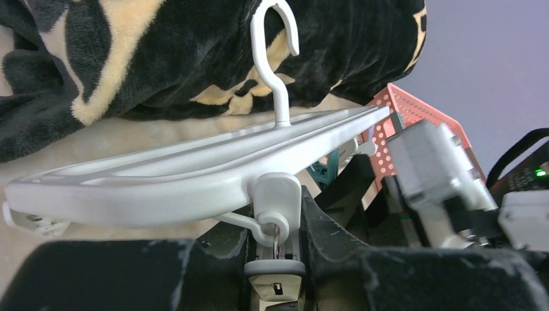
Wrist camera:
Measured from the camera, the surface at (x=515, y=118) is 63.3 centimeters away.
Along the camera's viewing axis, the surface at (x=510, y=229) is 11.4 centimeters out.
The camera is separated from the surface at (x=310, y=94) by 41.0 centimeters.
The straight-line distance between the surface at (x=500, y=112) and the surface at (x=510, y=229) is 69.7 centimeters.
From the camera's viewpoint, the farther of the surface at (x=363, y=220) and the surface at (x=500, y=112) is the surface at (x=500, y=112).
